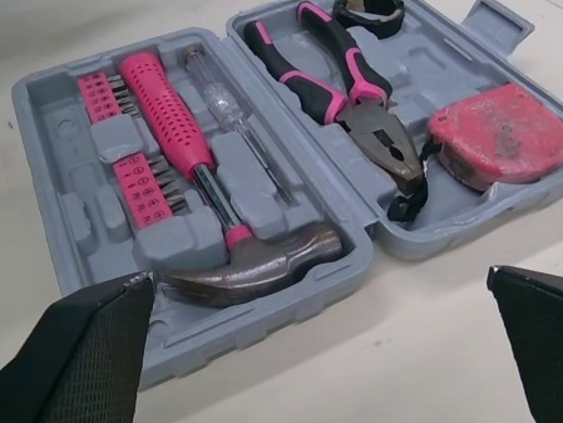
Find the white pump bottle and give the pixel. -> I don't see any white pump bottle in this image.
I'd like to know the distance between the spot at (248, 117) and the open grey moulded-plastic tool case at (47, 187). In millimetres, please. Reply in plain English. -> The distance of the spot at (248, 117) from the open grey moulded-plastic tool case at (47, 187) is about 107 millimetres.
